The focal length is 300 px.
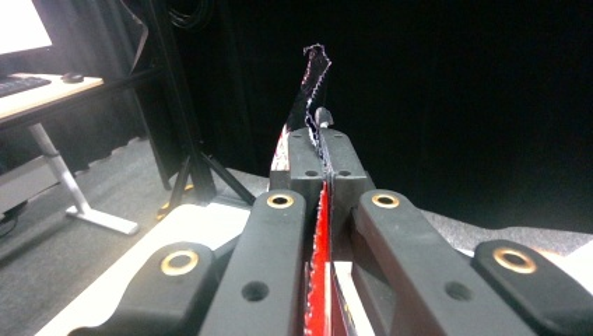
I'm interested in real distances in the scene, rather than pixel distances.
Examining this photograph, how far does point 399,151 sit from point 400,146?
2.5 centimetres

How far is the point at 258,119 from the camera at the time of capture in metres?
1.474

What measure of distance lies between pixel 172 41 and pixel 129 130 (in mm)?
1509

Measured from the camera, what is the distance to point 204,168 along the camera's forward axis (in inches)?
62.57

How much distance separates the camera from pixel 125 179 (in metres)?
2.000

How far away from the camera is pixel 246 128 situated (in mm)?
1528

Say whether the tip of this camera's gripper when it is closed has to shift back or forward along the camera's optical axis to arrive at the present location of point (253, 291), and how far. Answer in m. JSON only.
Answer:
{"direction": "back", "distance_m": 0.060}

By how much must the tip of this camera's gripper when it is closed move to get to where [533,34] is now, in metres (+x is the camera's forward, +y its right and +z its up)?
(0.738, 0.665, 0.384)

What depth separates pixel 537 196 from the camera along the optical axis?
3.518 ft

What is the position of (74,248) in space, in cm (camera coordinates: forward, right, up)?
(144.1, -105.8, -38.9)

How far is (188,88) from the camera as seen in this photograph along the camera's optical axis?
4.282 ft

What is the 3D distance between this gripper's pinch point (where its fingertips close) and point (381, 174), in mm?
1237

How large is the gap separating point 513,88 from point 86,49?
2.344 meters

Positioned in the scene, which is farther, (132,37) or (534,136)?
(132,37)

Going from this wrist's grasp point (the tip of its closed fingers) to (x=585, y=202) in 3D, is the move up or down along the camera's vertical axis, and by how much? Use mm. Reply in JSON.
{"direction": "down", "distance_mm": 112}

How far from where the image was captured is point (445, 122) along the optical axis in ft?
3.517

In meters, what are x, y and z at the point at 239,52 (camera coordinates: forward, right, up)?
(1.312, -0.240, 0.499)

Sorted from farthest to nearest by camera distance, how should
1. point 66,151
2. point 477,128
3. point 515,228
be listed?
point 66,151 > point 515,228 > point 477,128

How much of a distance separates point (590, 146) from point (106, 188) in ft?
7.698

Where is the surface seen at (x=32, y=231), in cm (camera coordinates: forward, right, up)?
(158.3, -138.3, -33.9)

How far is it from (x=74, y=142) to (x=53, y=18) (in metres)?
0.751

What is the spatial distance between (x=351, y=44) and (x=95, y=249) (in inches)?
57.36

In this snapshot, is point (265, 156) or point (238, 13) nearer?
point (238, 13)

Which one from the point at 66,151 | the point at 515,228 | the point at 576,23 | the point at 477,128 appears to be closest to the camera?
the point at 576,23

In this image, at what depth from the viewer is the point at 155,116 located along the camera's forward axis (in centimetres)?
132.4

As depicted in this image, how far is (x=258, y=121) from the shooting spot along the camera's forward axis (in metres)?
1.477
